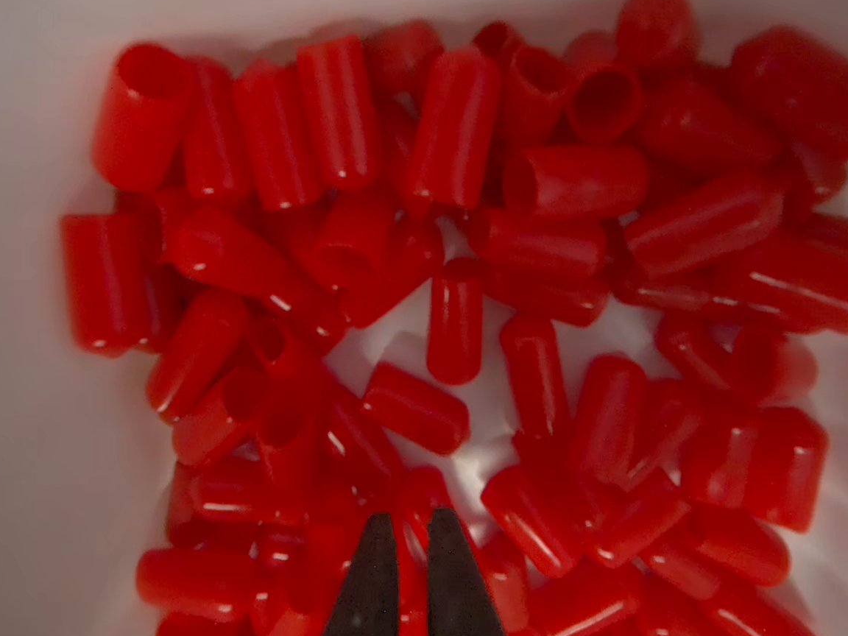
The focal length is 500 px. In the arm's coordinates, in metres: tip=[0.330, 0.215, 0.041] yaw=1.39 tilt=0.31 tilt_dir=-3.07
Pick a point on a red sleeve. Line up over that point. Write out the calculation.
Red sleeve: at (422, 491)
Where the gripper would land: (413, 489)
Offset right in the picture ≈ 0.001 m
Offset up in the picture ≈ 0.000 m
Picture right, in the arm's axes = (cos(yaw), sin(yaw)) = (cos(1.39), sin(1.39)) = (0.180, 0.984)
Picture up, in the arm's axes = (-sin(yaw), cos(yaw)) = (-0.984, 0.180)
Move = offset right · picture right + offset up · picture up = 0.001 · (0.180, 0.984) + 0.000 · (-0.984, 0.180) = (0.000, 0.001) m
Goal = tip + move = (0.330, 0.215) + (0.000, 0.001) = (0.330, 0.216) m
Distance to move = √(0.000² + 0.001²) = 0.001 m
Already lined up (within 0.02 m)? 0.001 < 0.02, so yes
